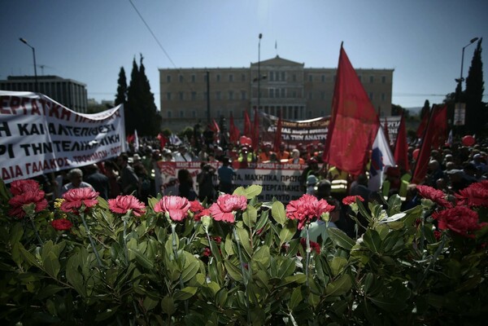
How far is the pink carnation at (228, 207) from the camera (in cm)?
110.4
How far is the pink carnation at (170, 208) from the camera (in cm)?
117.1
